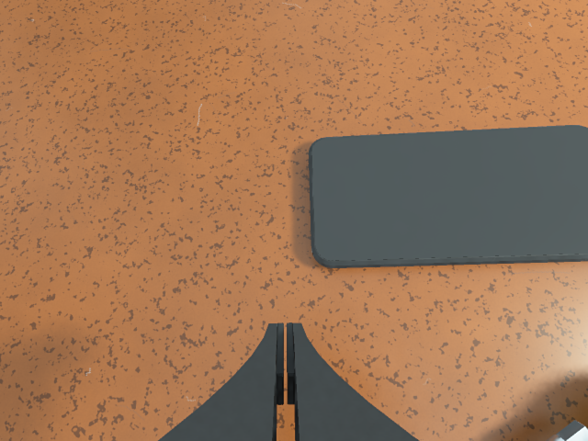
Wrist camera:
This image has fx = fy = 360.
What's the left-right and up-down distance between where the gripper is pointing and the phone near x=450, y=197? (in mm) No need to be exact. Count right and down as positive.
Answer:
[83, -12]
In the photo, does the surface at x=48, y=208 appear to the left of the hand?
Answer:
yep
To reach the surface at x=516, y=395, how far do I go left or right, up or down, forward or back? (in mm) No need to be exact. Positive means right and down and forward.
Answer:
[97, 57, 27]
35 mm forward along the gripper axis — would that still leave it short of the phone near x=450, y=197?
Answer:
yep
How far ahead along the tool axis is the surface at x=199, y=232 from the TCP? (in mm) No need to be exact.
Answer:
92
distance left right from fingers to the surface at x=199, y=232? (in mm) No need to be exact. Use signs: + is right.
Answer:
-45
